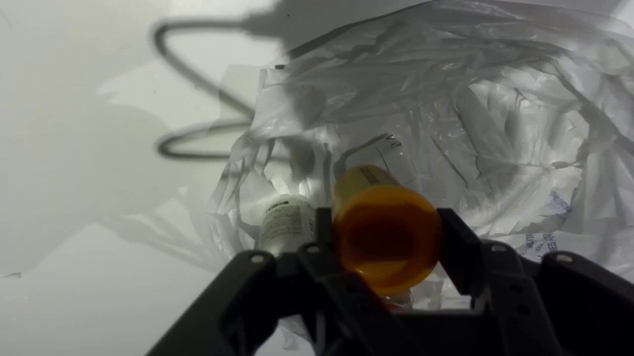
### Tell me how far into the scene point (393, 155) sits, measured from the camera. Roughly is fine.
25 centimeters

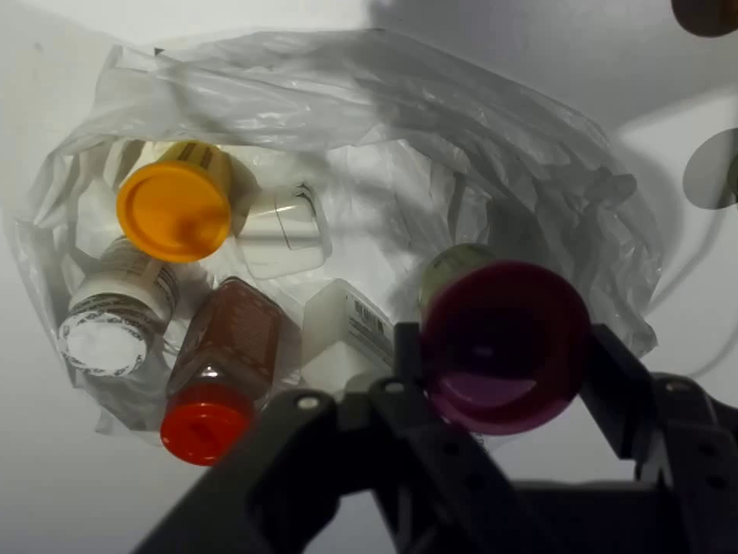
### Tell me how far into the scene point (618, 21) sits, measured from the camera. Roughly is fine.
29 centimeters

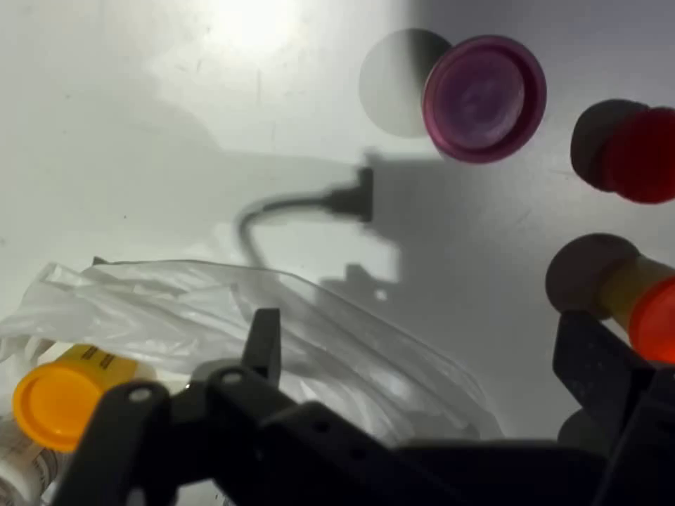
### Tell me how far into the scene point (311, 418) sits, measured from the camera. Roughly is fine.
9 centimeters

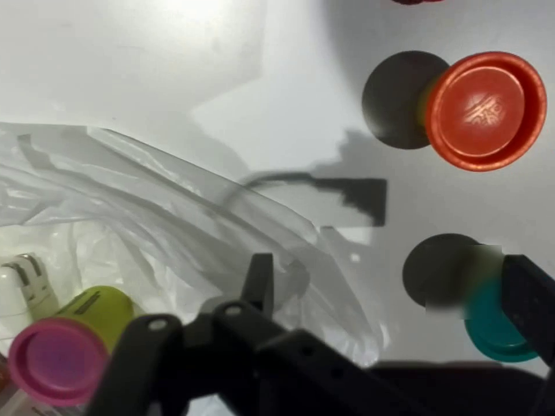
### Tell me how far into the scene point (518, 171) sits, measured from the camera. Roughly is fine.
24 centimeters

